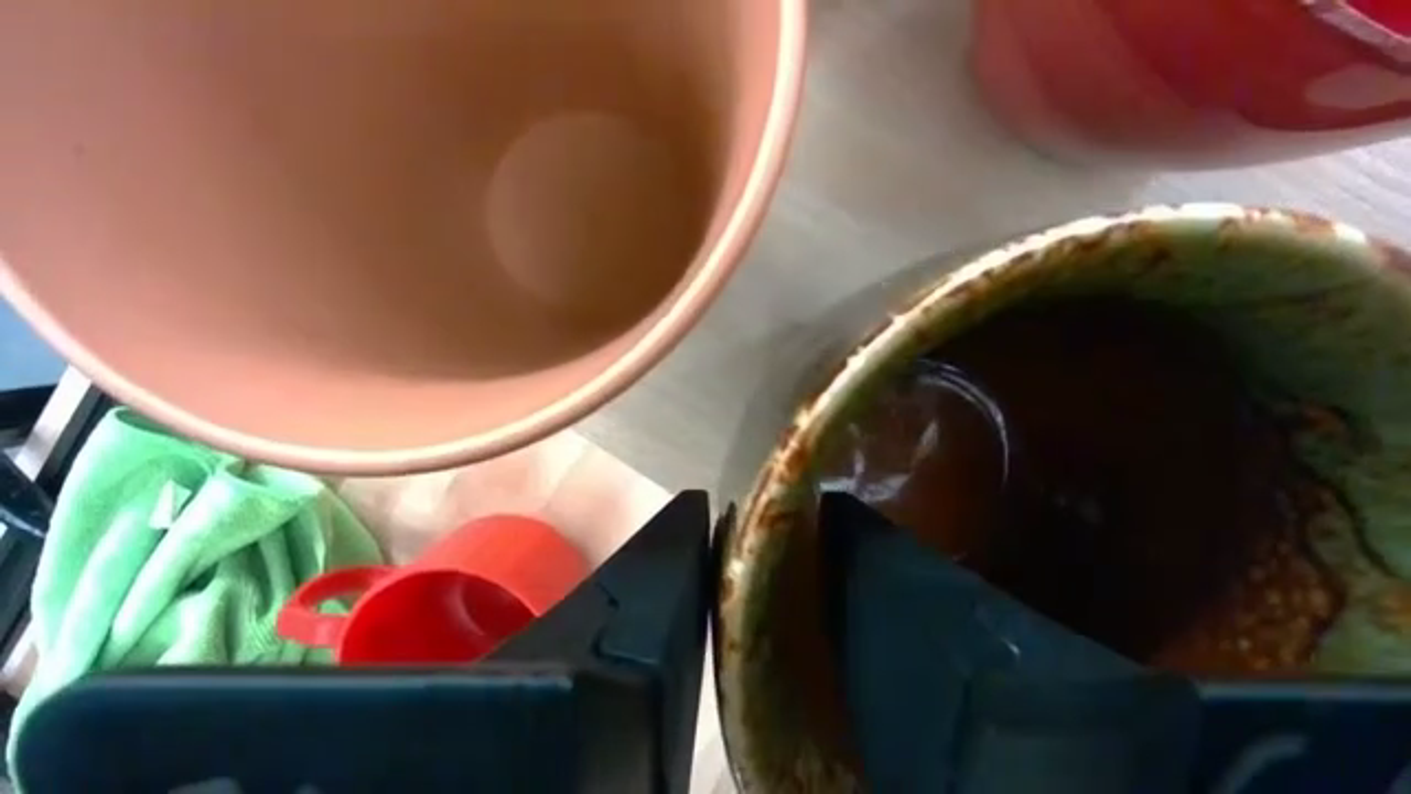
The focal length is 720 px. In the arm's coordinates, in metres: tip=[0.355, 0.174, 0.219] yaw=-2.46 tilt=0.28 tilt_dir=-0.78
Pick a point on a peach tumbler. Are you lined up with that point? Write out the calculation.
Peach tumbler: pixel (378, 201)
Where the gripper would land: (777, 526)
Gap right in the picture ≈ -0.073 m
Gap up in the picture ≈ 0.056 m
Picture right, in the arm's axes = (cos(yaw), sin(yaw)) = (cos(-2.46), sin(-2.46)) = (-0.777, -0.630)
Picture up, in the arm's axes = (-sin(yaw), cos(yaw)) = (0.630, -0.777)
Move = gap right × picture right + gap up × picture up = -0.073 × (-0.777, -0.630) + 0.056 × (0.630, -0.777) = (0.092, 0.002) m
Goal = tip + move = (0.355, 0.174) + (0.092, 0.002) = (0.447, 0.176) m
Length of the move = √(0.092² + 0.002²) = 0.092 m
Lined up (within 0.02 m)? 0.092 ≥ 0.02, so no
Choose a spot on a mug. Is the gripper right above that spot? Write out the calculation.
Mug: pixel (1125, 442)
Where the gripper would land: (777, 526)
Gap right in the picture ≈ 0.072 m
Gap up in the picture ≈ 0.007 m
Picture right, in the arm's axes = (cos(yaw), sin(yaw)) = (cos(-2.46), sin(-2.46)) = (-0.777, -0.630)
Picture up, in the arm's axes = (-sin(yaw), cos(yaw)) = (0.630, -0.777)
Move = gap right × picture right + gap up × picture up = 0.072 × (-0.777, -0.630) + 0.007 × (0.630, -0.777) = (-0.052, -0.051) m
Goal = tip + move = (0.355, 0.174) + (-0.052, -0.051) = (0.303, 0.123) m
Length of the move = √((-0.052)² + (-0.051)²) = 0.073 m
Lined up (within 0.02 m)? 0.073 ≥ 0.02, so no
